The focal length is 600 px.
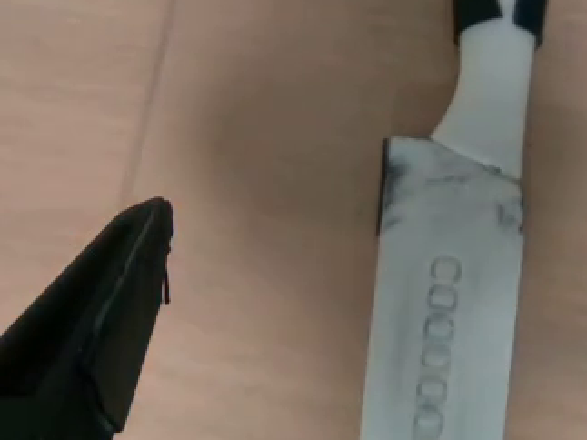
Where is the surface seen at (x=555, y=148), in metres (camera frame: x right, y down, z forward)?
(0.085, -0.023, 0.185)

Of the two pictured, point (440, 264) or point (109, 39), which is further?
point (109, 39)

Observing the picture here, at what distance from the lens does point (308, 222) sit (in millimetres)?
192

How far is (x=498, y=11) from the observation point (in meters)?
0.177

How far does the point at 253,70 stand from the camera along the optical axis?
0.204 m

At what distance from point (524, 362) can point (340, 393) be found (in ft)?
0.189

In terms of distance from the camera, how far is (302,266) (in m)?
0.190

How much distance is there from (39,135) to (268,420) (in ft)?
0.405

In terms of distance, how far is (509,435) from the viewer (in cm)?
17.2

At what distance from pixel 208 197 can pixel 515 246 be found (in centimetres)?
9.9

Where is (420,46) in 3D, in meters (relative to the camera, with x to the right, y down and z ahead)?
(0.043, -0.058, 0.197)

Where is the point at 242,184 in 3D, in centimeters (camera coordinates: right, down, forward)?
(-1.6, -1.1, 19.8)

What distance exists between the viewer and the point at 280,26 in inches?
8.11

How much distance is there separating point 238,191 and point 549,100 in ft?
0.351

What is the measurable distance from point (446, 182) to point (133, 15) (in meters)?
0.125

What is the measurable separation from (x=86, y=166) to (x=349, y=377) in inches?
4.42

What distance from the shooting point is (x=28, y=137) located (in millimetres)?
212

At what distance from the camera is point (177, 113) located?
0.206 meters

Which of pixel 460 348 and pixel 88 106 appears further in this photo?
pixel 88 106

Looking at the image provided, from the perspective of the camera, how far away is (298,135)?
198mm
